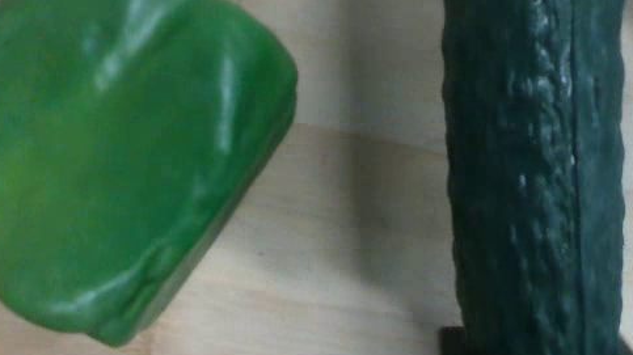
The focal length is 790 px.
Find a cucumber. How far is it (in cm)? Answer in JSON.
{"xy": [539, 176], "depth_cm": 13.6}
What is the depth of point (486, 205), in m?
0.141
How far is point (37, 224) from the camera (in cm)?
16.9
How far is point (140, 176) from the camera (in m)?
0.176
